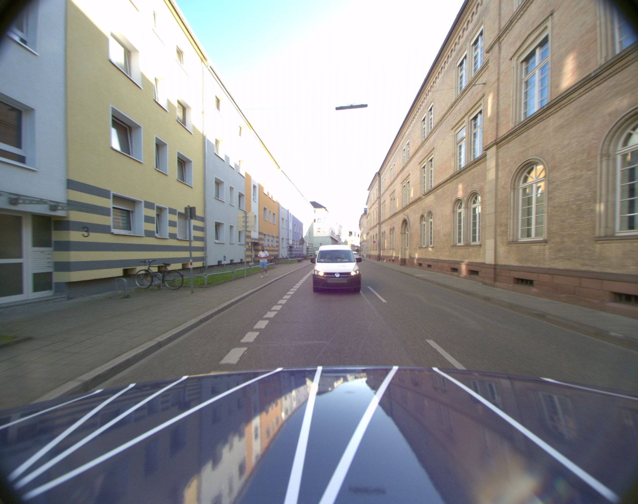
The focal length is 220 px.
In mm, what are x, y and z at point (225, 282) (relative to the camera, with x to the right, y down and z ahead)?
(-4446, 1301, 10471)

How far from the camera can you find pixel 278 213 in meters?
28.7

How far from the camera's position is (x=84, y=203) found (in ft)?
21.0

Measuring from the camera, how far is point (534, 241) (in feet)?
25.0

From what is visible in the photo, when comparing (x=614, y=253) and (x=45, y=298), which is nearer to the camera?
(x=614, y=253)

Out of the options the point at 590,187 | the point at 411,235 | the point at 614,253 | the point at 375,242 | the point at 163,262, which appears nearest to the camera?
the point at 614,253

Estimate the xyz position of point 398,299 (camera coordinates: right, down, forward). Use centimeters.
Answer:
(269, 155, 769)

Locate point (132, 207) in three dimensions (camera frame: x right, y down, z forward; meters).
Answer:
(-6.99, -1.74, 8.35)

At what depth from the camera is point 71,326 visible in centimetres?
454

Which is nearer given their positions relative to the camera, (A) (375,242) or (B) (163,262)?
(B) (163,262)

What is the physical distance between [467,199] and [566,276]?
6.59 m

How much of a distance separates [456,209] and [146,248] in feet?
50.8

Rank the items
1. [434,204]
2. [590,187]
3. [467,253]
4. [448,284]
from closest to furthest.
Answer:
[590,187] → [448,284] → [467,253] → [434,204]

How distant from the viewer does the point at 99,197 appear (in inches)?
269

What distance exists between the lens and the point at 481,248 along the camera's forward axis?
10620mm

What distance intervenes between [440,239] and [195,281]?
1451 cm

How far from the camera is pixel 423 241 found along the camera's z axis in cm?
1842

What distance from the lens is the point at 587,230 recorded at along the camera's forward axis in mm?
5816

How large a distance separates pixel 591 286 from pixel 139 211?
14.1m

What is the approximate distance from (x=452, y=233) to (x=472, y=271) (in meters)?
2.95

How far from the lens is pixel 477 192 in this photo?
35.8ft

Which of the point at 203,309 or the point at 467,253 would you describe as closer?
the point at 203,309

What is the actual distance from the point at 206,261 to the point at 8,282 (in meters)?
7.53
